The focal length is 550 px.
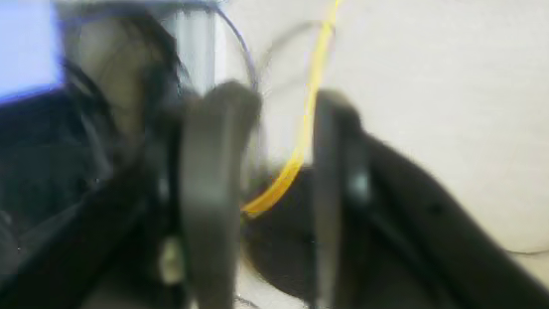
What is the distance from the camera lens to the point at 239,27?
789 millimetres

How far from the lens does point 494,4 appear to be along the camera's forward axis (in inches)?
29.65

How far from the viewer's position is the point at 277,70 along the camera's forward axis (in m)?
0.802

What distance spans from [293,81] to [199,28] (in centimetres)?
15.6

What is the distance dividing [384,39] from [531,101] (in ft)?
0.758

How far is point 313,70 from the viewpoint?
2.618 feet

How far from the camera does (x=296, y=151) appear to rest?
83.4 cm

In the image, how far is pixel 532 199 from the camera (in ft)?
2.699

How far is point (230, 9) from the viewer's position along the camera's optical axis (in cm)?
78.3

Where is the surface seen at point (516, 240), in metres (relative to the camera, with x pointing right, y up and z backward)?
(0.375, -0.134, -0.842)

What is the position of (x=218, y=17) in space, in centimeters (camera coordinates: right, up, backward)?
(-8.0, 19.7, -78.4)

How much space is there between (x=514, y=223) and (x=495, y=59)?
10.01 inches

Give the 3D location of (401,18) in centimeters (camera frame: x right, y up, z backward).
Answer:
(17.9, 19.2, -76.8)

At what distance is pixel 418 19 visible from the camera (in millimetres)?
767

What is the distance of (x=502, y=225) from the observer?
83.7 centimetres
